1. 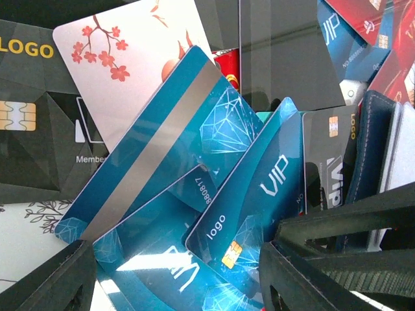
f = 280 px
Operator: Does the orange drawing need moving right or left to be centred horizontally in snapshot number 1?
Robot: right
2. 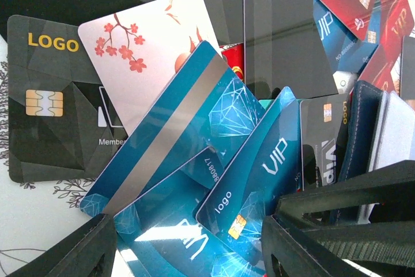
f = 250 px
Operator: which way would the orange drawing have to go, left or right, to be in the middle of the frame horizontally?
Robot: right
